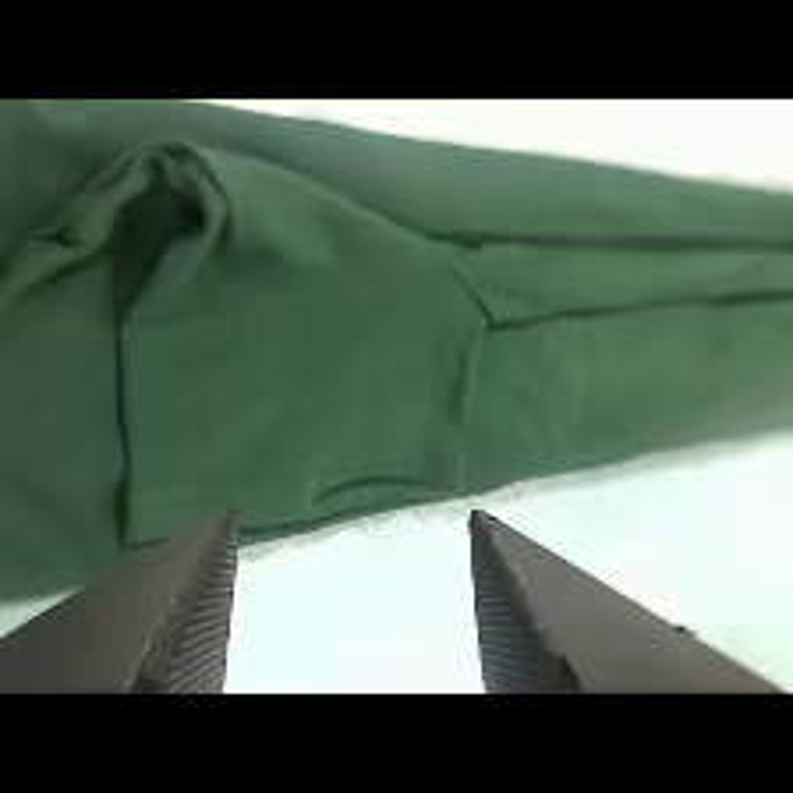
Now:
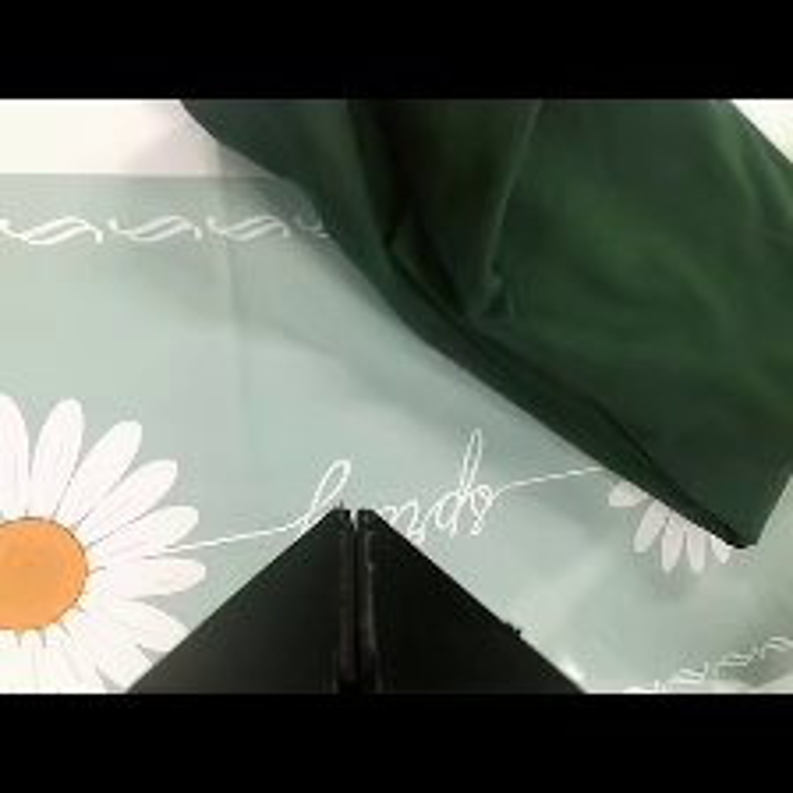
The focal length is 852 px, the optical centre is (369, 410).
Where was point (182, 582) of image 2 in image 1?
out of view
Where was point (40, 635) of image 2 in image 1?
out of view
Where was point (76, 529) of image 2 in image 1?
out of view
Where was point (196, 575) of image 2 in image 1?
out of view
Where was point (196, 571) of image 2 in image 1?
out of view
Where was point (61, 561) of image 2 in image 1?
out of view
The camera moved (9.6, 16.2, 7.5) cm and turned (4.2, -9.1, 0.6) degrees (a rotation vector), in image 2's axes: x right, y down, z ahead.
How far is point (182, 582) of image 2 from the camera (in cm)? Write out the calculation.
Same point in image 1: out of view, so can't triangulate
Depth ≈ 31.2 cm
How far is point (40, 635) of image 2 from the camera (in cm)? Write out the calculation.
Same point in image 1: out of view, so can't triangulate
Depth ≈ 29.0 cm
